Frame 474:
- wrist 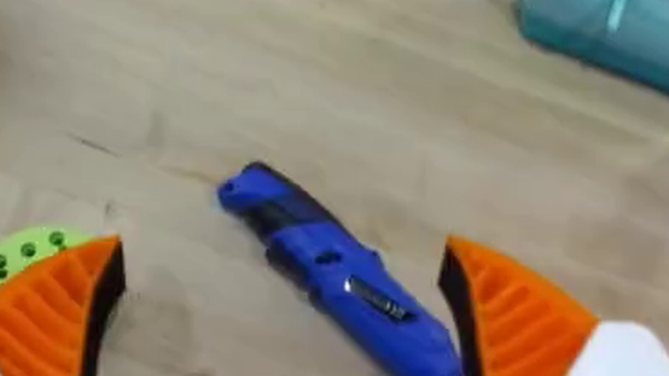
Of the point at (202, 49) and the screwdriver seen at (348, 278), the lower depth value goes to the screwdriver seen at (348, 278).
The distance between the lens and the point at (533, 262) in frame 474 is 51.6 cm.
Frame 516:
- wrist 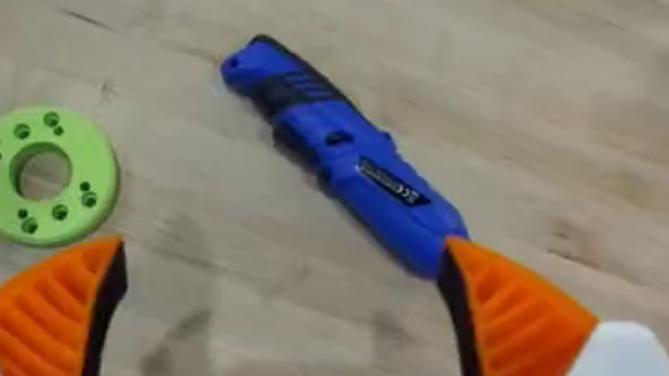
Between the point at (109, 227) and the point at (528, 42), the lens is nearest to the point at (109, 227).
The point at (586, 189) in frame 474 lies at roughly 55.2 cm from the camera.
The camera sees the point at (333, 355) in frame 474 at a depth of 45.3 cm.
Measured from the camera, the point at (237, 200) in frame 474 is 45.2 cm away.
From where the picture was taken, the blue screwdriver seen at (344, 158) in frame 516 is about 41.5 cm away.
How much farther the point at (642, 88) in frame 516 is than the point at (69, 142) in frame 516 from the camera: 12.2 cm.
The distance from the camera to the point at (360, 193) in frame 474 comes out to 50.7 cm.
